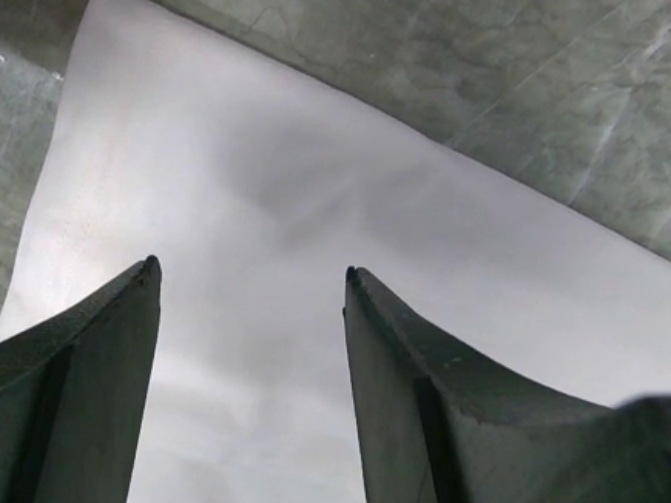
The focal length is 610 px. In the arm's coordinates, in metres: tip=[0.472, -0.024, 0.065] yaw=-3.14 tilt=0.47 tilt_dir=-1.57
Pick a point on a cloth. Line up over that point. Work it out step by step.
Cloth: at (204, 156)
Where the gripper would land: (259, 197)
Error right in the picture ≈ -0.017 m
Error up in the picture ≈ 0.013 m
Picture right, in the arm's axes = (cos(yaw), sin(yaw)) = (cos(-3.14), sin(-3.14)) = (-1.000, -0.002)
Picture up, in the arm's axes = (-sin(yaw), cos(yaw)) = (0.002, -1.000)
Move = error right * picture right + error up * picture up = -0.017 * (-1.000, -0.002) + 0.013 * (0.002, -1.000) = (0.017, -0.013) m
New position = tip + move = (0.472, -0.024) + (0.017, -0.013) = (0.489, -0.037) m
Length of the move = sqrt(0.017^2 + (-0.013)^2) = 0.021 m
Lined up before the move (within 0.02 m)? 0.021 >= 0.02, so no
